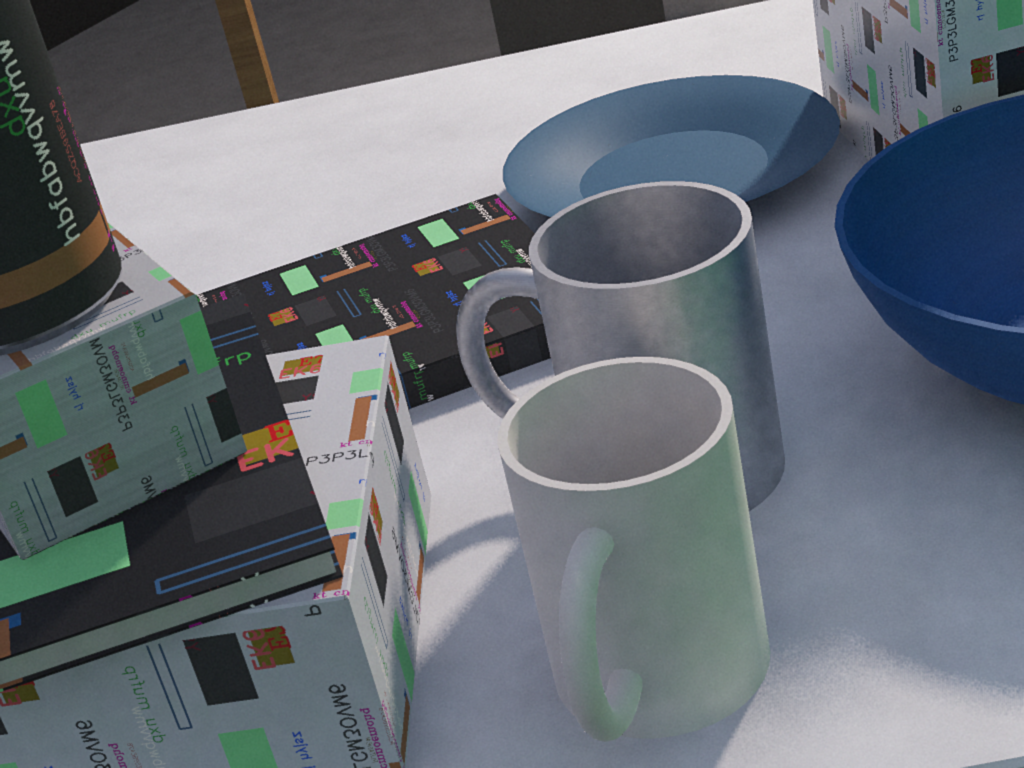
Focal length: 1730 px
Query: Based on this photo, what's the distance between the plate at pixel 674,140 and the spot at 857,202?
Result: About 22.6 centimetres.
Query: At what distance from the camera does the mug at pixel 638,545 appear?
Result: The camera is 48.0 centimetres from the mug at pixel 638,545.
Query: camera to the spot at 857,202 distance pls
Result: Close to 65.7 centimetres.
